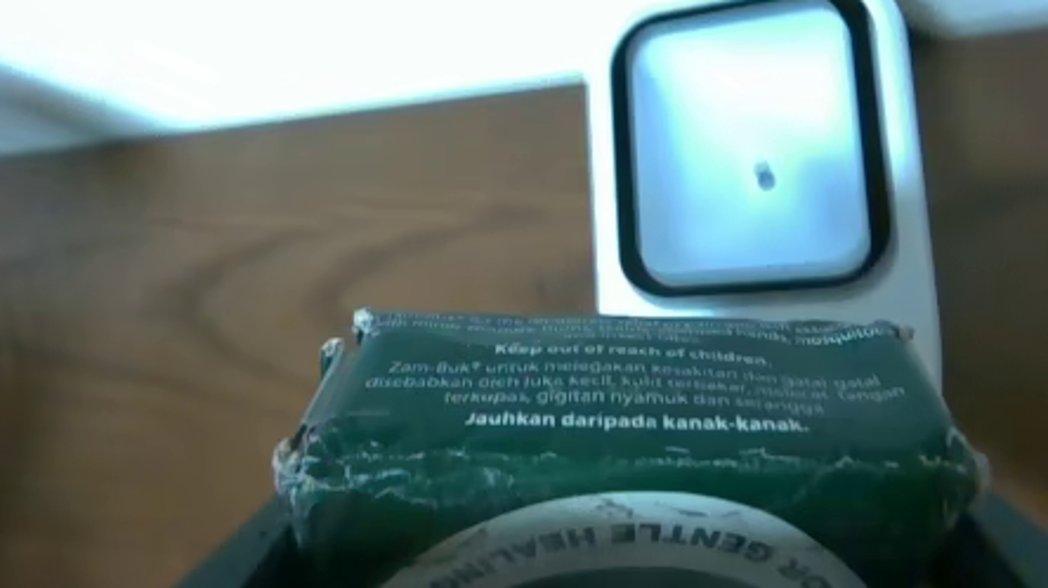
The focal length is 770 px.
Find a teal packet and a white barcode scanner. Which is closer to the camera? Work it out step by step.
Teal packet: pixel (584, 487), depth ~ 6.5 cm
White barcode scanner: pixel (751, 112), depth ~ 20.6 cm
Depths: 6.5 < 20.6
Closer: teal packet
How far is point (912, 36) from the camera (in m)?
0.29
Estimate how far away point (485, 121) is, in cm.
34.9
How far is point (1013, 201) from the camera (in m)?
0.25
